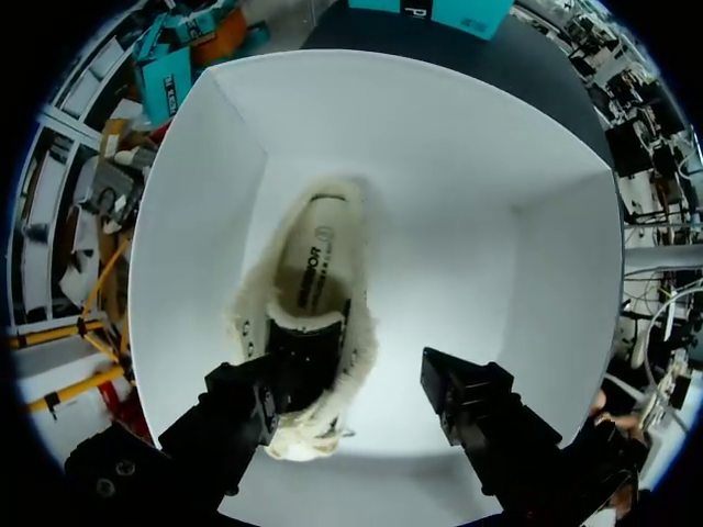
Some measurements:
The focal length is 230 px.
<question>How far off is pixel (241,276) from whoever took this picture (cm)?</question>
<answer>~20.8 cm</answer>
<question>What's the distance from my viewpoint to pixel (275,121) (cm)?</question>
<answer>~14.6 cm</answer>
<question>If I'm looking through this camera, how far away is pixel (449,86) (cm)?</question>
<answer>~8.7 cm</answer>
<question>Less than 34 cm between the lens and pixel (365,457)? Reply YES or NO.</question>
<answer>YES</answer>
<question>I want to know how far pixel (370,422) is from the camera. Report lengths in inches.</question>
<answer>~8.5 in</answer>
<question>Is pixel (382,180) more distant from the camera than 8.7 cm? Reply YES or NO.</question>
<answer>YES</answer>
